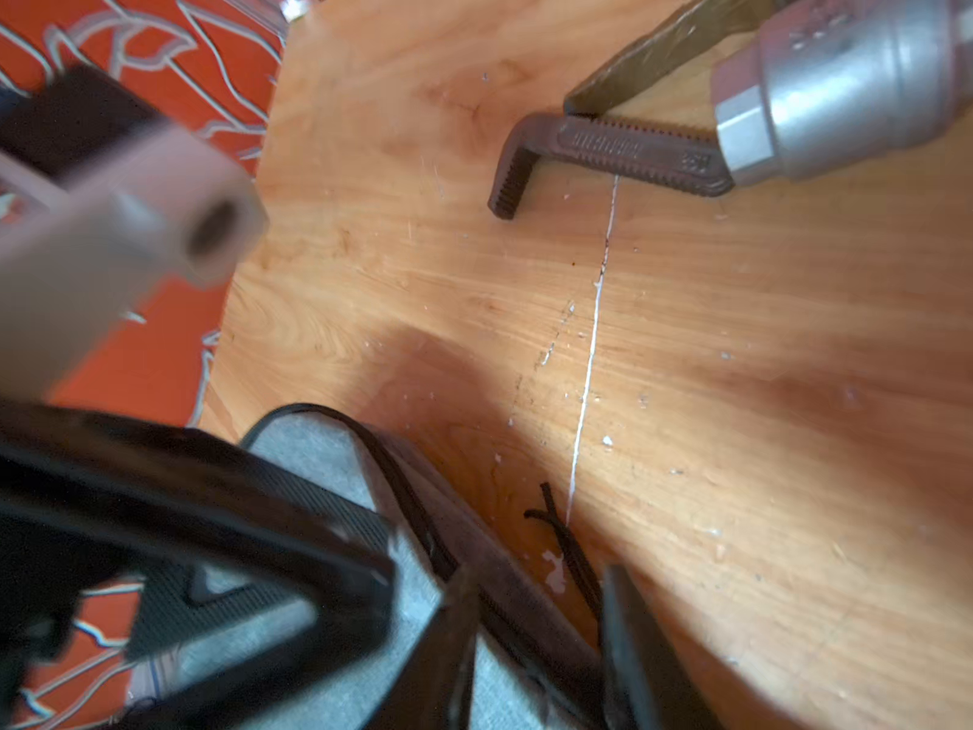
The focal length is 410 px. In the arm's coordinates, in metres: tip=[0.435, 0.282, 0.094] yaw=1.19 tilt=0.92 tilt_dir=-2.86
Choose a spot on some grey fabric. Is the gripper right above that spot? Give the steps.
Grey fabric: pixel (501, 701)
Where the gripper would land: (666, 533)
Error right in the image ≈ -0.045 m
Error up in the image ≈ -0.049 m
Image right, in the arm's axes = (cos(yaw), sin(yaw)) = (cos(1.19), sin(1.19)) = (0.372, 0.928)
Image up, in the arm's axes = (-sin(yaw), cos(yaw)) = (-0.928, 0.372)
Move = error right × image right + error up × image up = -0.045 × (0.372, 0.928) + (-0.049) × (-0.928, 0.372) = (0.029, -0.060) m
Goal = tip + move = (0.435, 0.282) + (0.029, -0.060) = (0.464, 0.222) m
Distance to move = √(0.029² + (-0.060)²) = 0.067 m
Lined up (within 0.02 m)? 0.067 ≥ 0.02, so no
